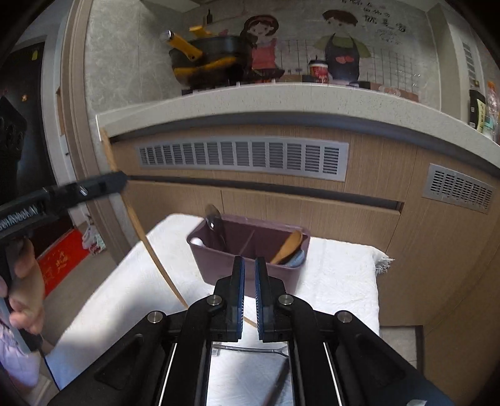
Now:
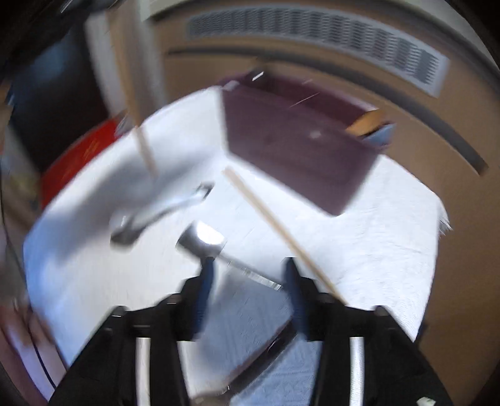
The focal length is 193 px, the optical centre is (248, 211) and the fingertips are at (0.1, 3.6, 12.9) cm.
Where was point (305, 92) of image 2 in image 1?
[246, 230]
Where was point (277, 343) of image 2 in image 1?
[278, 387]
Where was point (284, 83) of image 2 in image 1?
[230, 226]
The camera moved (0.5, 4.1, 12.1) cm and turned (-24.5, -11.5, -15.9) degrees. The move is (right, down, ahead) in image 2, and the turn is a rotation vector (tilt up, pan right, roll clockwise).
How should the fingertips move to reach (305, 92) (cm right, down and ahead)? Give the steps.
Match in image 1: (246, 230)
Lens distortion: too large to triangulate
Depth ≈ 18.7 cm
Right of the camera ≈ 6.7 cm
Down from the camera ≈ -14.0 cm
Offset = (right, down, depth) − fingertips = (6.7, -14.0, 18.7) − (0.1, 3.6, 12.9) = (6.6, -17.6, 5.8) cm
Between the fingers? no
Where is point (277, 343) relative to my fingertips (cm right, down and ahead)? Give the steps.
Match in image 1: (278, 387)
Lens distortion: too large to triangulate
Depth ≈ 13.2 cm
Right of the camera ≈ 2.4 cm
Down from the camera ≈ 11.0 cm
Offset = (right, down, depth) − fingertips = (2.4, 11.0, 13.2) − (0.1, 3.6, 12.9) = (2.3, 7.4, 0.3) cm
Between the fingers? no
